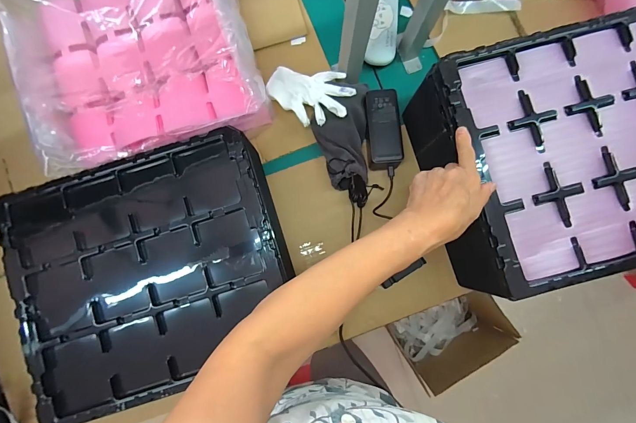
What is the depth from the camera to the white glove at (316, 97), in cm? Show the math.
Edges: (265, 85), (355, 94)
Real size parallel to the image plane: about 15.5 cm
Size in the image = sqrt((355 - 265)^2 + (94 - 85)^2) = 90 px
Focal length: about 310 px
Distance = focal length * real size / size in the image = 310 * 15.5 / 90 = 53.4 cm
